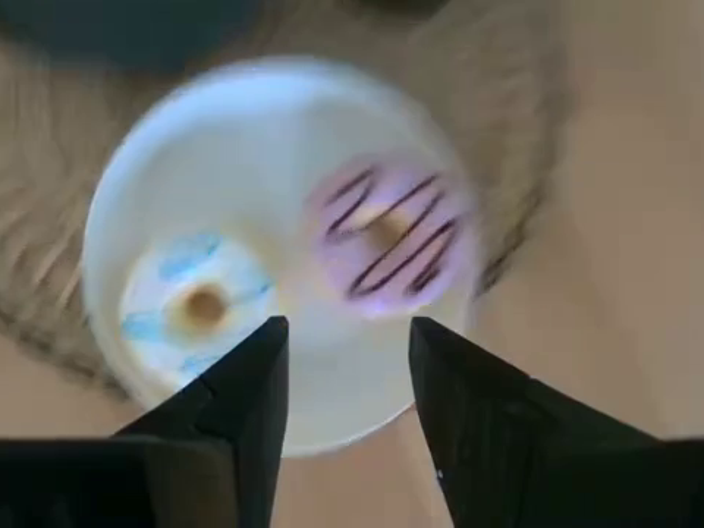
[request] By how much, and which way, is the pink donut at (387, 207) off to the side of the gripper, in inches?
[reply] right: 1.0 inches
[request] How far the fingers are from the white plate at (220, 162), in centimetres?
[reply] 18.4 centimetres
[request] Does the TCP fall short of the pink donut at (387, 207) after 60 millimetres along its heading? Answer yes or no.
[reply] yes
